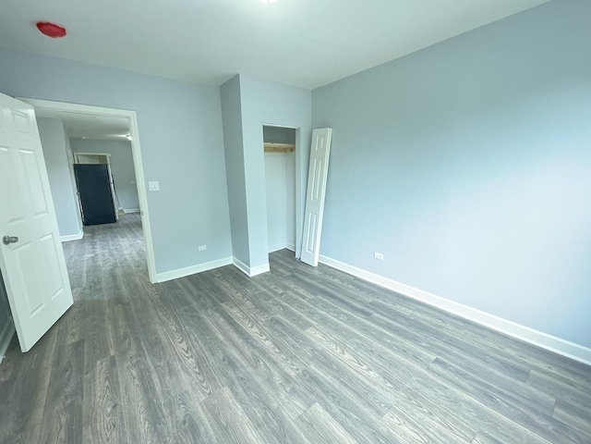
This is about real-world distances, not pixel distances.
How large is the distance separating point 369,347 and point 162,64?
3553 mm

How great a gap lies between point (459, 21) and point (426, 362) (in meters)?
2.79

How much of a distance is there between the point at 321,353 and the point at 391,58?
10.1 ft

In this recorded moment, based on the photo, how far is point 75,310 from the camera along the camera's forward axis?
2.83m

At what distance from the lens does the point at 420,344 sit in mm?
2211

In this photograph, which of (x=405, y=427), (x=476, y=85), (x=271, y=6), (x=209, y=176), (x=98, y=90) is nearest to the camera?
(x=405, y=427)

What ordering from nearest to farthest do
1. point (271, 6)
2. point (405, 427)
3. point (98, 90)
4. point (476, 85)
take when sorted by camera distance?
point (405, 427) < point (271, 6) < point (476, 85) < point (98, 90)

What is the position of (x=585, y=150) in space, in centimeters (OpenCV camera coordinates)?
(208, -51, 180)

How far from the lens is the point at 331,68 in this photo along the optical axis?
9.94 feet

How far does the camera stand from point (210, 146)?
361 centimetres

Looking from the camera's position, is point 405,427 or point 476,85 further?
point 476,85

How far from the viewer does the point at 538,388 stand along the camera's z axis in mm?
1754

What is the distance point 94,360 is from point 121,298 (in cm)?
115

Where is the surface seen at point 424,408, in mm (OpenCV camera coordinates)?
(828, 1195, 1621)

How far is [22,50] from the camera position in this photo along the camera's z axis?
2361 mm

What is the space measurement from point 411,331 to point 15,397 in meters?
3.08

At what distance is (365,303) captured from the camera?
288cm

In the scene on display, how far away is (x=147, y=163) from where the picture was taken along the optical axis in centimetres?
315

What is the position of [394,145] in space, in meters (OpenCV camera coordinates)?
(1.14, -0.88, 2.91)

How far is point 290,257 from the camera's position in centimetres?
439

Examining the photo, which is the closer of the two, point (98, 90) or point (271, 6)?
point (271, 6)

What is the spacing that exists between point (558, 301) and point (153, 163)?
4318 mm
